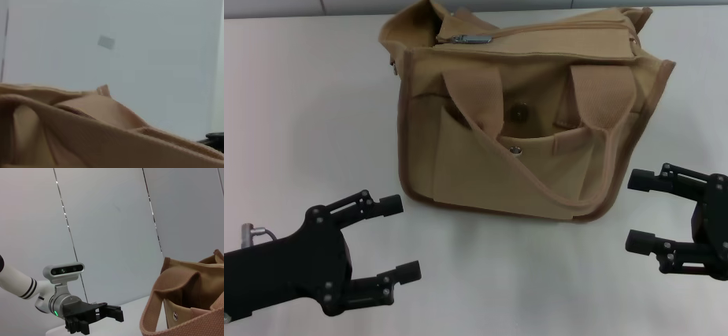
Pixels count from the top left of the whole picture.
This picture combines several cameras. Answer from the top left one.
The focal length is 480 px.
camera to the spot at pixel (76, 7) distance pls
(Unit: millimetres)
910 millimetres
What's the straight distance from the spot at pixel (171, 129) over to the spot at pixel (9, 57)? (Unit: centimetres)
34.8 centimetres
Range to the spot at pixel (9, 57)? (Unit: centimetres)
94.9 centimetres
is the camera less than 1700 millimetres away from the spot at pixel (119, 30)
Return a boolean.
true
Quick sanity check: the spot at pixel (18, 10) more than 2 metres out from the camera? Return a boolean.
false
